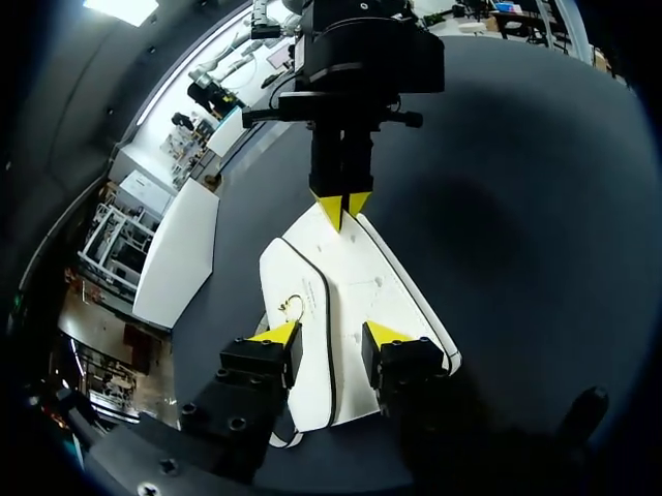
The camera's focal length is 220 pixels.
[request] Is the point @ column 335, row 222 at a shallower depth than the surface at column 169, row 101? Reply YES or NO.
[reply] YES
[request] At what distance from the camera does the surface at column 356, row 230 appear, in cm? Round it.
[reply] about 18 cm
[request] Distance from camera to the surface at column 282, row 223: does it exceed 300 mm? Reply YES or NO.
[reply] YES
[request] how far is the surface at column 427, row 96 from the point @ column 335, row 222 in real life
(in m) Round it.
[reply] about 0.33 m
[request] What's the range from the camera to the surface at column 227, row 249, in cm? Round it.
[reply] about 47 cm
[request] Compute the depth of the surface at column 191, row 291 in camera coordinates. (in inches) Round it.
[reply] about 18 in
